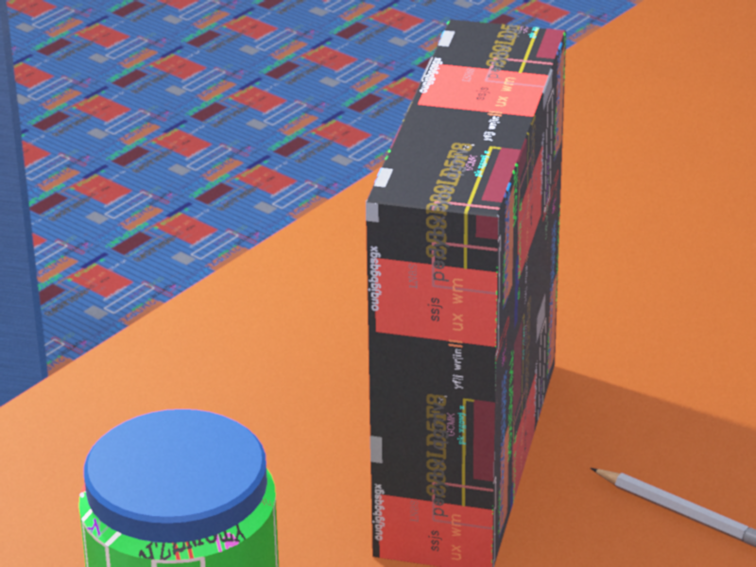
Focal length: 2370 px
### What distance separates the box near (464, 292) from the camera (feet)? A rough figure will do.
4

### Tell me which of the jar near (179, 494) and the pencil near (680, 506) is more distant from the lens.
pencil

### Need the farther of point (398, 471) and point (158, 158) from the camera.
point (158, 158)

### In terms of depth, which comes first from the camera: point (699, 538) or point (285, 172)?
point (699, 538)

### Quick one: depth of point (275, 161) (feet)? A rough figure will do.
10

